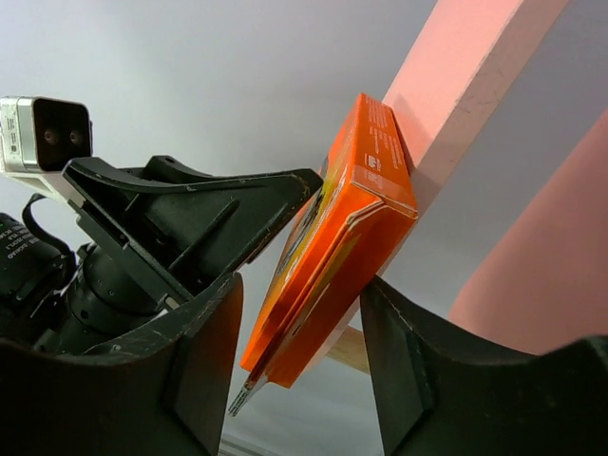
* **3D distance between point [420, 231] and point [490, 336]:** 20.4cm
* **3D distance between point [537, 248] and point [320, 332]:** 24.8cm
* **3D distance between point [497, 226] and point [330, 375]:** 36.6cm
